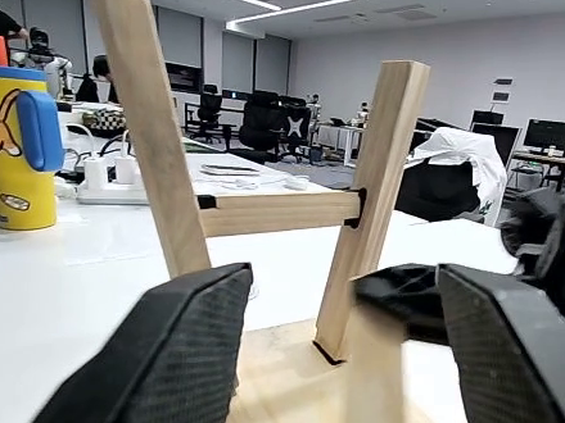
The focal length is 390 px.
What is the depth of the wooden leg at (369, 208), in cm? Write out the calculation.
Actual size ≈ 21.6 cm
Edges: (331, 359), (407, 62)
Size in the image = √((407 − 331)² + (359 − 62)²) = 307 px
Distance = focal length × actual size ÷ size in the image = 390 × 21.6 ÷ 307 = 27.4 cm
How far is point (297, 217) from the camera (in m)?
0.250
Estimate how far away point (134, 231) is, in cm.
58.4
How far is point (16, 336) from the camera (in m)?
0.314
